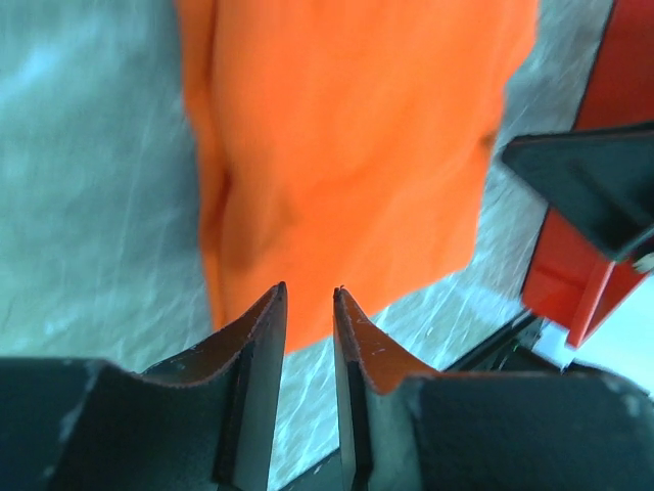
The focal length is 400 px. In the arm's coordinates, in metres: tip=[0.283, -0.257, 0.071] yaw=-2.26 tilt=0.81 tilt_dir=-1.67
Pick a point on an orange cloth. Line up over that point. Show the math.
Orange cloth: pixel (343, 115)
Going straight down, the gripper lands at: (252, 257)
Gap right in the image ≈ 0.051 m
Gap up in the image ≈ 0.056 m
Image right, in the arm's axes = (cos(yaw), sin(yaw)) = (cos(-2.26), sin(-2.26)) = (-0.636, -0.772)
Image up, in the arm's axes = (-sin(yaw), cos(yaw)) = (0.772, -0.636)
Move = gap right × image right + gap up × image up = 0.051 × (-0.636, -0.772) + 0.056 × (0.772, -0.636) = (0.011, -0.075) m
Target = tip + move = (0.283, -0.257) + (0.011, -0.075) = (0.294, -0.332) m
Length of the move = √(0.011² + (-0.075)²) = 0.076 m
Lined up to begin with (within 0.02 m)? 0.076 ≥ 0.02, so no
